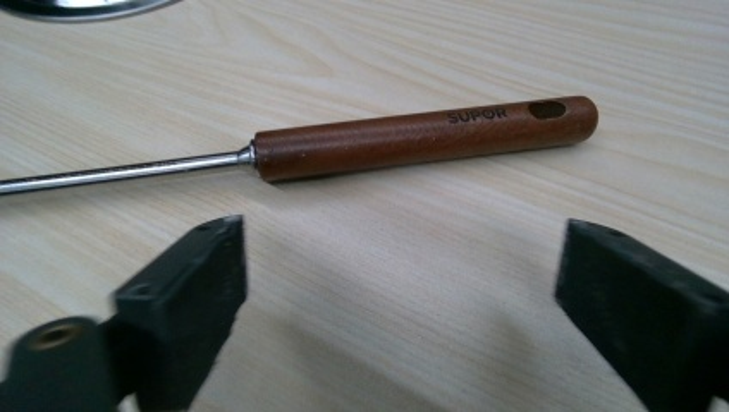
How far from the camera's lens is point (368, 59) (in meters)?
0.177

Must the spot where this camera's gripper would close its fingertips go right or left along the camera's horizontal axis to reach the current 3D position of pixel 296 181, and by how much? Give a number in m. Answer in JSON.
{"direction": "left", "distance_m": 0.034}

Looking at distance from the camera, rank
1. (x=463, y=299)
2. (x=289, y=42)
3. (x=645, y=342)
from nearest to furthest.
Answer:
(x=645, y=342) → (x=463, y=299) → (x=289, y=42)

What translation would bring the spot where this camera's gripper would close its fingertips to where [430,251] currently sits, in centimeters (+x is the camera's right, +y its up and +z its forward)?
(1.3, -0.9, 1.3)

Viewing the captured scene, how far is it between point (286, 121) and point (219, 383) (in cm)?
10.0

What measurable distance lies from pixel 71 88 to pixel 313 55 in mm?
110

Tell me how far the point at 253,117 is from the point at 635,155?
0.508 feet

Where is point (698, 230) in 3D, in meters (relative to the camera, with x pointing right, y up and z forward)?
(0.116, -0.009, 0.129)

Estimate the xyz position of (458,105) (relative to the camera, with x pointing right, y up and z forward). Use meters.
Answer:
(0.041, 0.043, 0.161)

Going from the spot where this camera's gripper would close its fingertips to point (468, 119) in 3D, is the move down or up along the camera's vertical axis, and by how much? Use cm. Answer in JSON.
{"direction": "up", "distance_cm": 3.7}

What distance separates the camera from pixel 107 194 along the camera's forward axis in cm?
13.7

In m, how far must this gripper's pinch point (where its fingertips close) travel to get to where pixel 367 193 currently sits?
0.028

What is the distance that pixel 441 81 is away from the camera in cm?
16.9

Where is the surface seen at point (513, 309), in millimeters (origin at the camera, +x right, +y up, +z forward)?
(46, -32, 115)

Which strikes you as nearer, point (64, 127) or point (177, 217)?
point (177, 217)

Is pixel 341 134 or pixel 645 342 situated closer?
pixel 645 342

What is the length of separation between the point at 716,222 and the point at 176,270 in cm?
17.0

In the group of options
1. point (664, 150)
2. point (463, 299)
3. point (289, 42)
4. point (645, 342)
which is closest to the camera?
point (645, 342)

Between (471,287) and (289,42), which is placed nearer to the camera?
(471,287)

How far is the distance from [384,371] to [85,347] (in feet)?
0.249

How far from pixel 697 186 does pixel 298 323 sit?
153 millimetres

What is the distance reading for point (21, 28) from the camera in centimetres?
19.0

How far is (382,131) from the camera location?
13.2cm

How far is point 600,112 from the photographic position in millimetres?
158

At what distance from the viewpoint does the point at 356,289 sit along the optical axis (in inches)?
4.66

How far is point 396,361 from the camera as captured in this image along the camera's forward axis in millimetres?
107

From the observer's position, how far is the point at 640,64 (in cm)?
17.4
